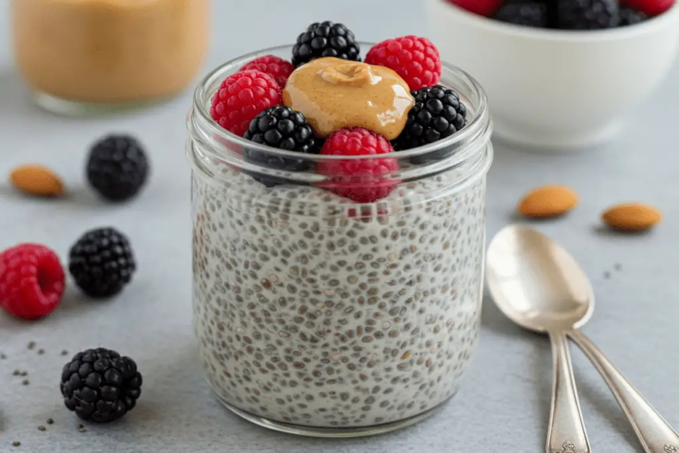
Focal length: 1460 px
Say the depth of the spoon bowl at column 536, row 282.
479 millimetres.

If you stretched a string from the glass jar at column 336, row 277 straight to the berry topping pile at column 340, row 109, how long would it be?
45 millimetres.

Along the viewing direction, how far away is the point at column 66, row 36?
602 millimetres.

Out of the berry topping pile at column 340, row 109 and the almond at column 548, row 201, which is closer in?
The berry topping pile.

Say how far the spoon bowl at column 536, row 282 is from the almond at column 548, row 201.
72 millimetres.

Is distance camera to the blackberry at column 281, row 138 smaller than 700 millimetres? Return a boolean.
True

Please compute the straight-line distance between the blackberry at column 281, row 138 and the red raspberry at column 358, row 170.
22 millimetres.

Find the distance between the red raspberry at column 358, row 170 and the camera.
378 millimetres.

